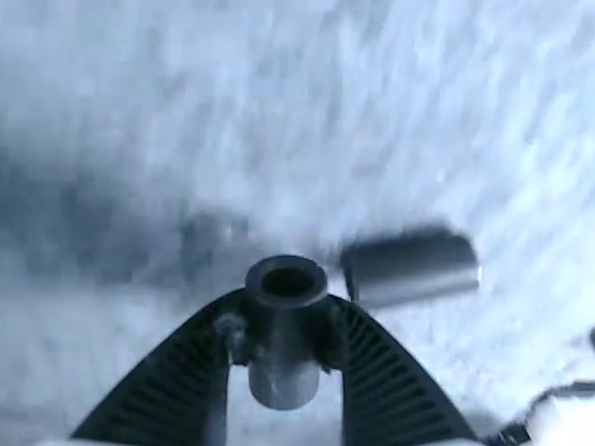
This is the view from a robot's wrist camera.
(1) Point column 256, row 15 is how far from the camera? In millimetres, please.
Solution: The camera is separated from point column 256, row 15 by 85 millimetres.
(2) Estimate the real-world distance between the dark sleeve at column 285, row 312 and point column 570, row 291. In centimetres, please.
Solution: In the real scene, the dark sleeve at column 285, row 312 and point column 570, row 291 are separated by 11.6 centimetres, point to point.
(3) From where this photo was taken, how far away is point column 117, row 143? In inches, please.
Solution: From the viewpoint of this photo, point column 117, row 143 is 3.8 inches away.
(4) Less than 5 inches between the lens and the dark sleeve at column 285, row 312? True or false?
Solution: true
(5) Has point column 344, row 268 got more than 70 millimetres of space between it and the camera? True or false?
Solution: true
